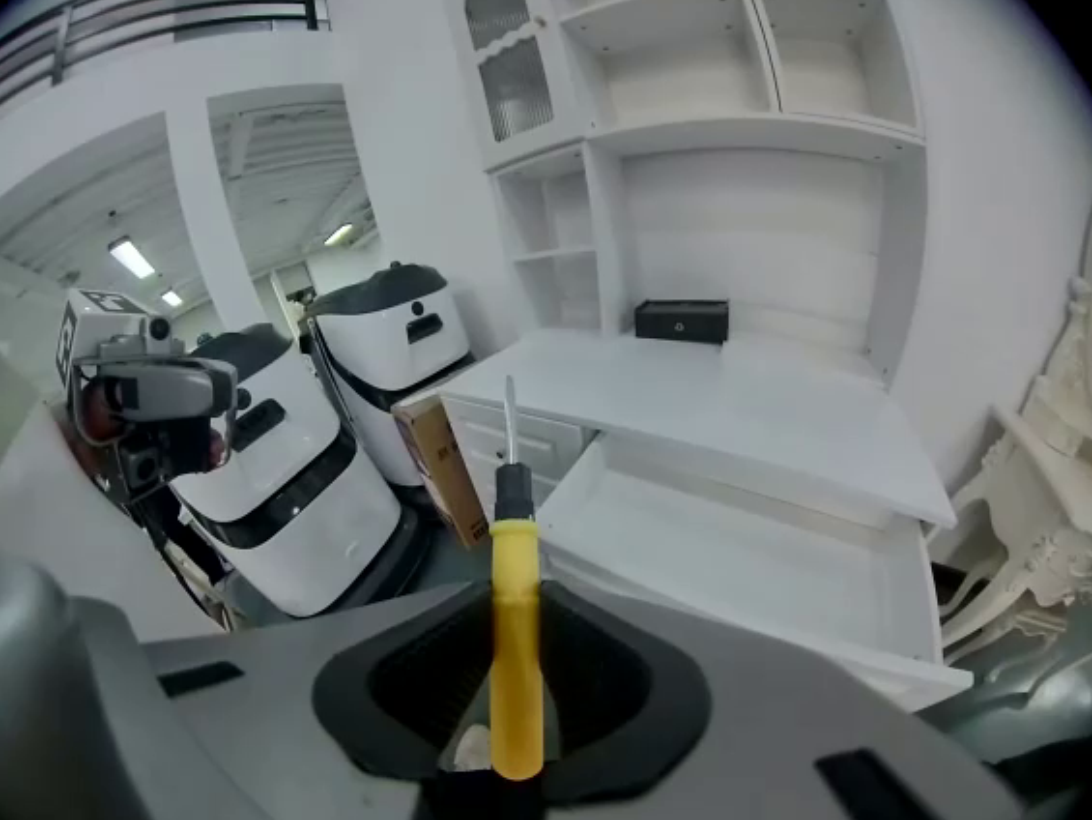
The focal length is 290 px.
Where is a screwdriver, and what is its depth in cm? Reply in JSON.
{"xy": [515, 652], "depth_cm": 9.7}
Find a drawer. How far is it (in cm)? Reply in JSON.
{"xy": [750, 557], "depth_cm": 33.5}
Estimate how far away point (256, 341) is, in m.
0.567
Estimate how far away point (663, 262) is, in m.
0.671
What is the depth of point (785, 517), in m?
0.362
